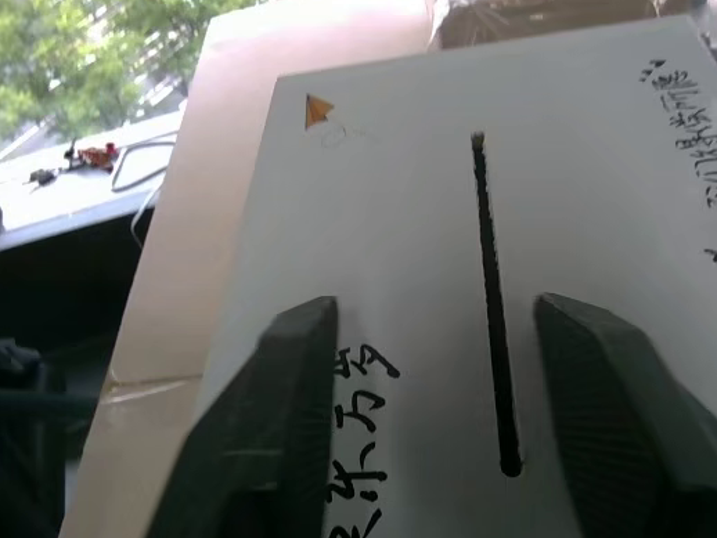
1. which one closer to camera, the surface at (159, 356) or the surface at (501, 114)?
the surface at (501, 114)
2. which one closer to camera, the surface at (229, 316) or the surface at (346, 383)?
the surface at (346, 383)
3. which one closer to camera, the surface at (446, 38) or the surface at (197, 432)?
the surface at (197, 432)
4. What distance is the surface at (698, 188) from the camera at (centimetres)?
12.0 cm
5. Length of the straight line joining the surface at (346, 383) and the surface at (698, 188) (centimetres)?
9.0 cm
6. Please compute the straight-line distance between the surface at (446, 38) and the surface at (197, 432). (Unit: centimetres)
34.8 cm
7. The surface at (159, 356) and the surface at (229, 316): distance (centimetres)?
15.0 cm
